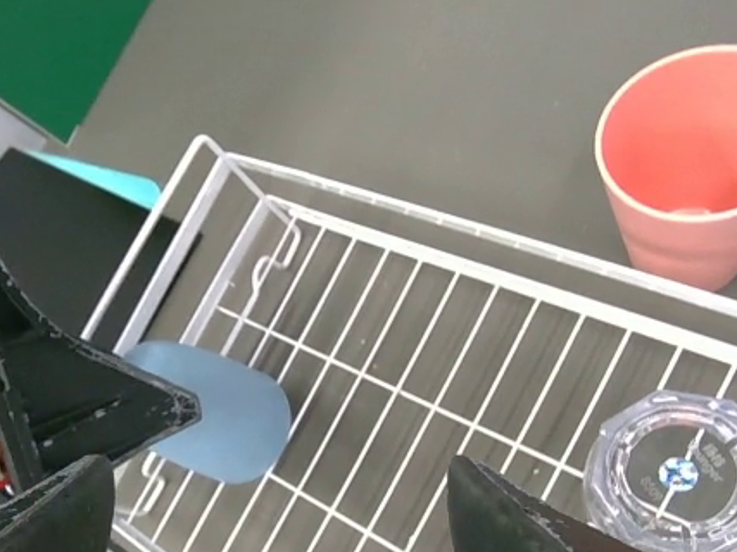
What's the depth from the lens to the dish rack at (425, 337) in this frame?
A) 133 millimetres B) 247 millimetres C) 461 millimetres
C
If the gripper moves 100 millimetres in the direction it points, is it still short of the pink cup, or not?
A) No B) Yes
B
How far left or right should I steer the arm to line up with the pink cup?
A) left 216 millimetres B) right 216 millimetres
B
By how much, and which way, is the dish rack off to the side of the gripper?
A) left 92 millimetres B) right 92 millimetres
B
